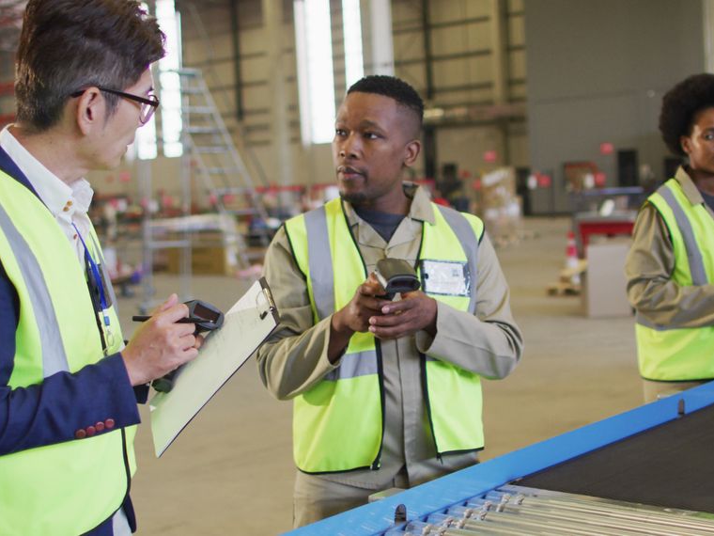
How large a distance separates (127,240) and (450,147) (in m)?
14.8

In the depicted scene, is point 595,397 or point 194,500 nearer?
point 194,500

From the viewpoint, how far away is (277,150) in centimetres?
2511

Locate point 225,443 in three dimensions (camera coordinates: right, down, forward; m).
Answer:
(-0.69, 0.92, 5.12)

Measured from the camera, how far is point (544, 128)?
2280 cm

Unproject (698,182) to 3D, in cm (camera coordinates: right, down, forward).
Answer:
(103, -26, 287)

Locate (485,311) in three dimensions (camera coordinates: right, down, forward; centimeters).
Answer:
(28, 9, 207)

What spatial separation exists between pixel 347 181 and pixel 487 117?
25.2m

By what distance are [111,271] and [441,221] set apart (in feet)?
32.6

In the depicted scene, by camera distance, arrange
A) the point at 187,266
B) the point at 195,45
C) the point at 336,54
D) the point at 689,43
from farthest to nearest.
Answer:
the point at 195,45
the point at 336,54
the point at 689,43
the point at 187,266

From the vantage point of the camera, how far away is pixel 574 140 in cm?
2235

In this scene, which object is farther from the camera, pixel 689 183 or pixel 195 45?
pixel 195 45

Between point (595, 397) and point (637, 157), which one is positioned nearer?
point (595, 397)

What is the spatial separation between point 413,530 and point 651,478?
0.49 m

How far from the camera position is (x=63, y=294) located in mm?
1302

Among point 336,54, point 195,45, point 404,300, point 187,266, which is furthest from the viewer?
point 195,45

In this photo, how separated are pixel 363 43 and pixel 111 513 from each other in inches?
507

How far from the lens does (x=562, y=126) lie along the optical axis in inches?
887

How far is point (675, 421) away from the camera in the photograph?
6.66 feet

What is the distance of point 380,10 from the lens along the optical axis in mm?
13538

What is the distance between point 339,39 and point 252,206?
10431mm

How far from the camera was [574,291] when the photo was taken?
10.7 metres

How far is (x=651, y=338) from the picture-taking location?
2.79 metres
